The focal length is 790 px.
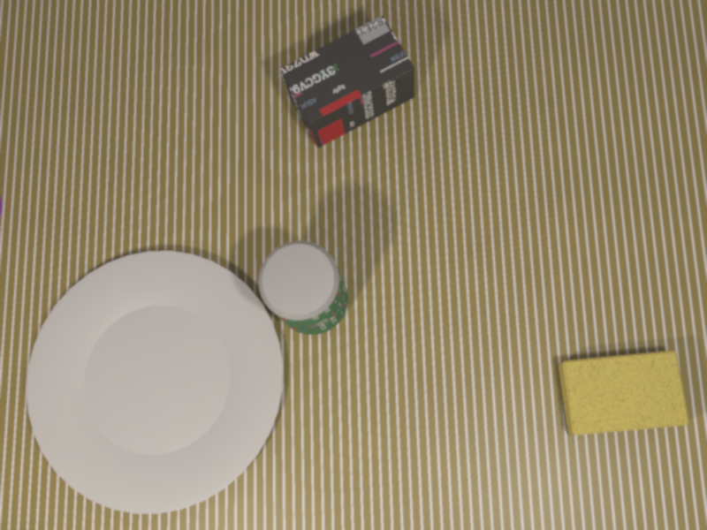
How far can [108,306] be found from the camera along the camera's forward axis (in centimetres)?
83.3

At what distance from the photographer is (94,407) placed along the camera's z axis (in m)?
0.82

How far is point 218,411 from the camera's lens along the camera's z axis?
2.642 feet

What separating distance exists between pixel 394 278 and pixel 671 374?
0.28 metres

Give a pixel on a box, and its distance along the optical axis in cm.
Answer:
(350, 81), 79.9 cm

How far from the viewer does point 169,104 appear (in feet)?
2.91

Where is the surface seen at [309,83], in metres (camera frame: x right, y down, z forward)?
(-0.044, -0.183, 0.802)

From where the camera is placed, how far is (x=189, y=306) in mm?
830

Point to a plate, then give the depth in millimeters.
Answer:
(155,382), 817 millimeters

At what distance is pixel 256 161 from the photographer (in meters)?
0.86

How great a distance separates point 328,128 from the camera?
828 mm

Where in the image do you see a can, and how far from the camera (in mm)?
[303,287], 718 mm

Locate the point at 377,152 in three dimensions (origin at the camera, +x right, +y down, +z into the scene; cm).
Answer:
(2.6, -12.2, 85.7)

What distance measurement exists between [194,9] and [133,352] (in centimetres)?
39.6

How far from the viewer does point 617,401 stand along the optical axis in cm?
74.9

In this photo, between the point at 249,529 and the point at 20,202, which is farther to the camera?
the point at 20,202

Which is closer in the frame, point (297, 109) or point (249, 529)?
point (249, 529)

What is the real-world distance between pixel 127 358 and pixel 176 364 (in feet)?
0.17

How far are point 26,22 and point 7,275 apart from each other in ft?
0.98

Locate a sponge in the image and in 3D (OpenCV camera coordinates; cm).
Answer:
(622, 393), at (25.4, 12.1, 75.0)
